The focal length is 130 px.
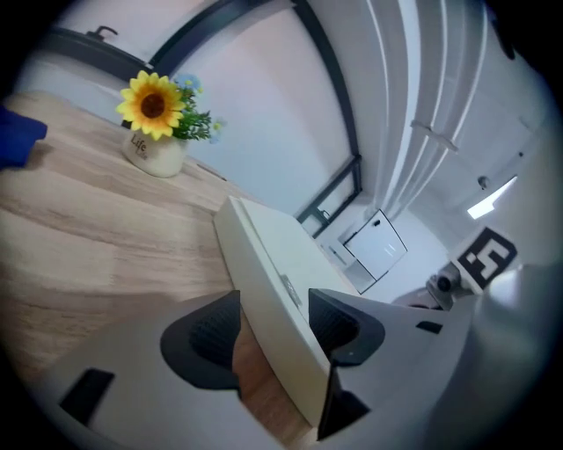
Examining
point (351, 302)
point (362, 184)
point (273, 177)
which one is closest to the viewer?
point (351, 302)

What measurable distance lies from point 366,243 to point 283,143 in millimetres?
2044

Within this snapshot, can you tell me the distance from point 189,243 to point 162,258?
4.5cm

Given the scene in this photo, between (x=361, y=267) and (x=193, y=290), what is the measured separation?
2.888 m

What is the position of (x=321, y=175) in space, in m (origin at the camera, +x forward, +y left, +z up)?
(1.346, -0.461, 0.552)

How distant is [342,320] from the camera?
5.7 centimetres

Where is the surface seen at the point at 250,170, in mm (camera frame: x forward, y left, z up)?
(869, 200, 391)

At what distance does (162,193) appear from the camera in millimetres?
167

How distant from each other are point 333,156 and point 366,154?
40.1 centimetres

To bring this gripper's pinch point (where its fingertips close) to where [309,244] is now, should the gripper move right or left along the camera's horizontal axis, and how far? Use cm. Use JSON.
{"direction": "right", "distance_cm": 6.3}

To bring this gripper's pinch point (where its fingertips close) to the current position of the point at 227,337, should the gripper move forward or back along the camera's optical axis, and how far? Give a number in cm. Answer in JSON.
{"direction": "back", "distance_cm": 4.1}

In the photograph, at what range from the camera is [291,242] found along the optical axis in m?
0.242

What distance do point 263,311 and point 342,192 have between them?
6.661ft

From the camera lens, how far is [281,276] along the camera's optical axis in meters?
0.143

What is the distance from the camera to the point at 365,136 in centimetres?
98.4

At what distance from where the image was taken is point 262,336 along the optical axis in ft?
0.372

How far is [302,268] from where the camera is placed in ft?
0.635

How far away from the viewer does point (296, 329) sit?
99 millimetres

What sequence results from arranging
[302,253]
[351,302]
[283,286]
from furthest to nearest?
[302,253] > [283,286] > [351,302]

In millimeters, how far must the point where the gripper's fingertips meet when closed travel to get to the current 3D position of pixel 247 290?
57

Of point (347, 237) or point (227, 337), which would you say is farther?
point (347, 237)

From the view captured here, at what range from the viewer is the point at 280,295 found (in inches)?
4.68

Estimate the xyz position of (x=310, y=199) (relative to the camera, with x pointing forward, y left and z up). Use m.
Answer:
(1.551, -0.374, 0.327)

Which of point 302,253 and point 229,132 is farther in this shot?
point 229,132

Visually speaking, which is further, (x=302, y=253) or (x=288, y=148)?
(x=288, y=148)

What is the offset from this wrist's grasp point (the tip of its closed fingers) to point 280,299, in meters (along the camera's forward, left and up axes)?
(0.007, 0.007, -0.017)

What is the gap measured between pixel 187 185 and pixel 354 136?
5.026 feet
